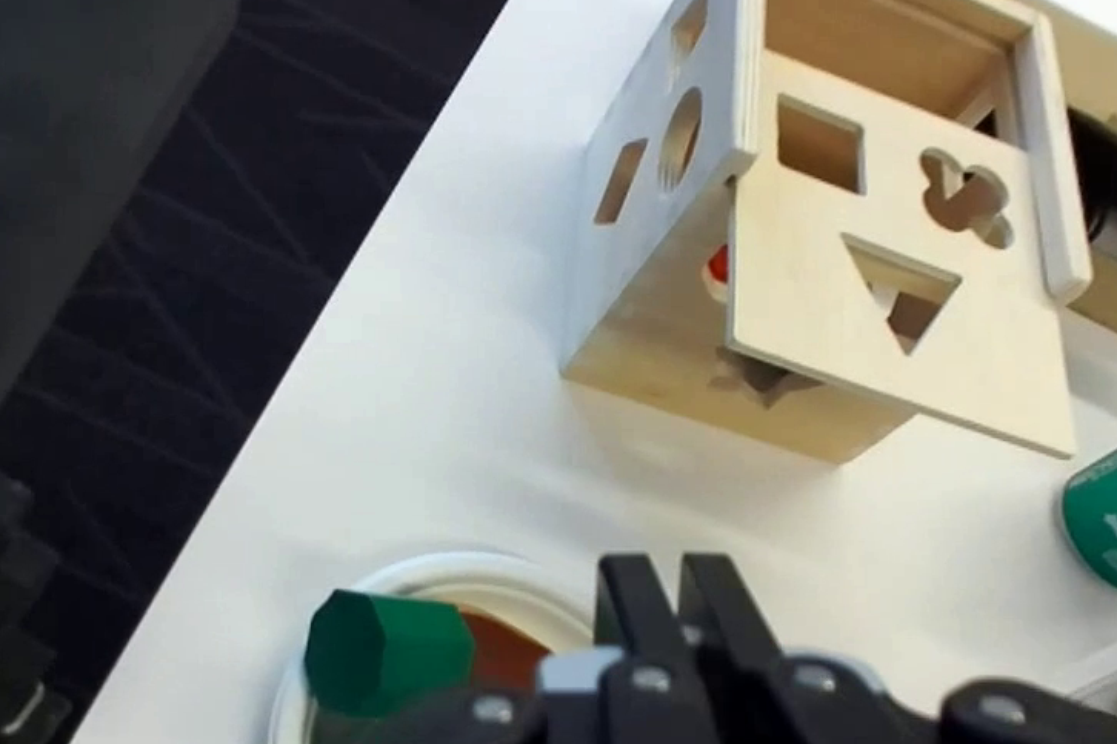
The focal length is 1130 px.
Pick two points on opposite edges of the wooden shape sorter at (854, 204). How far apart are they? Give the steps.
Actual size ~ 20.3 cm
Opposite edges: (586, 177), (1082, 227)
Size in the image = sqrt((1082 - 586)**2 + (227 - 177)**2) = 499 px
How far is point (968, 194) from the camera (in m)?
0.43
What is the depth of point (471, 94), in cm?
54.3
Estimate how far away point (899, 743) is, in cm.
11.4
